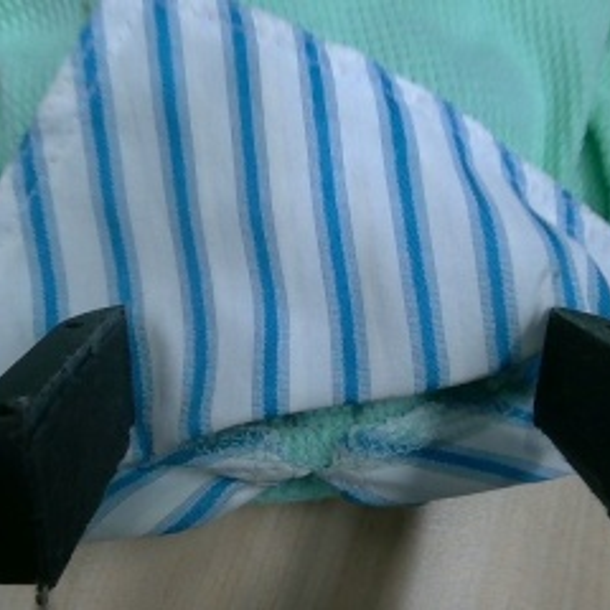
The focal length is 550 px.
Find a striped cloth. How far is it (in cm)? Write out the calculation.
Position in the image: (247, 191)
Edges: (10, 164), (538, 479)
Size in pixels = √((538 - 10)² + (479 - 164)²) = 615 px
True size ≈ 10.5 cm
Depth = focal length · true size / size in pixels = 550 · 10.5 / 615 = 9.4 cm
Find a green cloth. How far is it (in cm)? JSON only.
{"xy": [527, 59], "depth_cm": 10.7}
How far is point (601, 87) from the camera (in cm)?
11.0
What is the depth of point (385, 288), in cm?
8.5
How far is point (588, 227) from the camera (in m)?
0.095
